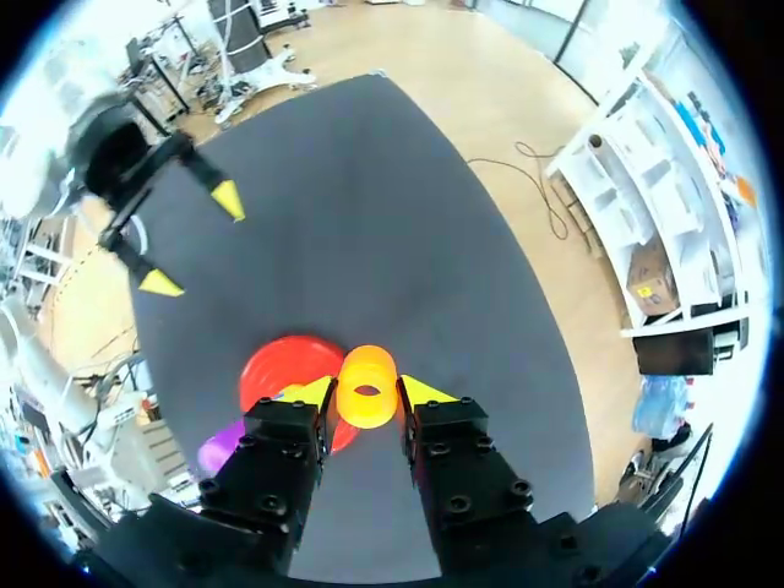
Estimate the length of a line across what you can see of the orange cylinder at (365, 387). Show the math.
Physical span ≈ 2.8 cm
Edge pixels: (337, 387), (395, 387)
Apparent span = 395 − 337 = 58 px
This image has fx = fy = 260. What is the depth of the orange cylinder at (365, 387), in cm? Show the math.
Depth = focal length × physical span ÷ apparent span = 260 × 2.8 ÷ 58 = 12.6 cm
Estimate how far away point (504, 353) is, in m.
0.325
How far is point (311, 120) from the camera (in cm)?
39.3
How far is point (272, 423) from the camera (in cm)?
7.8
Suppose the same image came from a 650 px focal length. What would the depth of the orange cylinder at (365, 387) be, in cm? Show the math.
Depth = focal length × physical span ÷ apparent span = 650 × 2.8 ÷ 58 = 31.4 cm
